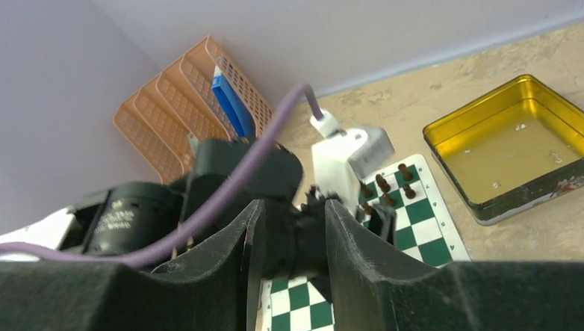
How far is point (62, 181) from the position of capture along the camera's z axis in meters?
0.748

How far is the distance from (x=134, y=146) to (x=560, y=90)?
0.932 meters

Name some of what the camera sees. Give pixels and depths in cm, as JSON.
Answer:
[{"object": "gold tin", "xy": [514, 149], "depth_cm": 45.8}]

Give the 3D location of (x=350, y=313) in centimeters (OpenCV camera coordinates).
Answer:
(1.4, 3.6, 7.7)

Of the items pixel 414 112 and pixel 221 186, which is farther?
pixel 414 112

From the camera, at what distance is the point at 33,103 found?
0.724 metres

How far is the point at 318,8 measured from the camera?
68.6 cm

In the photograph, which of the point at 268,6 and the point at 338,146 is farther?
the point at 268,6

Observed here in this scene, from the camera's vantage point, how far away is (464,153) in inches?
19.70

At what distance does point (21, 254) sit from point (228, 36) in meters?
0.705

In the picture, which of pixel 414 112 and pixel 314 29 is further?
pixel 314 29

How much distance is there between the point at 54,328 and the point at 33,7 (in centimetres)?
98.7

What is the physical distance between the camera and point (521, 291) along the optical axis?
3.2 cm

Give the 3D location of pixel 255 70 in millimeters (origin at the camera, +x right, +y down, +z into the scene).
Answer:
(-96, -254, 876)

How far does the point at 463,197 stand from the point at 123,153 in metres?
0.814

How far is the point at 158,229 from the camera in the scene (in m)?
0.221

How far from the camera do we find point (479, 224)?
427 mm

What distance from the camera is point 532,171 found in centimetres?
42.5
